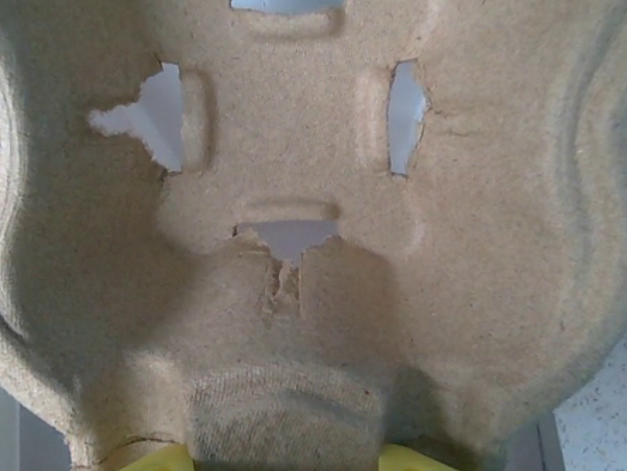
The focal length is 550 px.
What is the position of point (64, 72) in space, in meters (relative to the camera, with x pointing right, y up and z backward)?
(-0.038, 0.025, -0.082)

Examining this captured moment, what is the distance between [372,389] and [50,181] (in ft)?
0.189

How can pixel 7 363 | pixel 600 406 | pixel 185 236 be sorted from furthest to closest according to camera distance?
pixel 600 406, pixel 185 236, pixel 7 363

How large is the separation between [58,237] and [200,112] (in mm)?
38

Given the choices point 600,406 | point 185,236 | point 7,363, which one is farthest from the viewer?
point 600,406

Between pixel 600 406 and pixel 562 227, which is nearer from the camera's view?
pixel 562 227

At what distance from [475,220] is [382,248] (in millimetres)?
22

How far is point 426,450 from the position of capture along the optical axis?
0.297 ft

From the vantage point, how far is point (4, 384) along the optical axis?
7.9 centimetres

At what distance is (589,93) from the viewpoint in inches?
2.97

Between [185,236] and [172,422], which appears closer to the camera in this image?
[172,422]

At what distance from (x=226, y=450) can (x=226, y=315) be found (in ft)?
0.074

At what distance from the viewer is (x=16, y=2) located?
0.241ft

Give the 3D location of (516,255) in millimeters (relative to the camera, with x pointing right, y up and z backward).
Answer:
(31, -3, -87)

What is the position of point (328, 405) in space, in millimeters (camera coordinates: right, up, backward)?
(2, -26, -82)

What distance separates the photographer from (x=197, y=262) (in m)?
0.106

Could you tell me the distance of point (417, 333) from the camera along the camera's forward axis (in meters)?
0.094

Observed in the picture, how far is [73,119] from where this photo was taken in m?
0.085

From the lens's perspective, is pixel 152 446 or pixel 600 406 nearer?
pixel 152 446

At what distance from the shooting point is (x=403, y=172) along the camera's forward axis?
0.371ft

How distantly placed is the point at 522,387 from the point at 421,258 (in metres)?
0.031

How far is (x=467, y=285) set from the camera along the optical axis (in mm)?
94

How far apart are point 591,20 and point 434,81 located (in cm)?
3.1
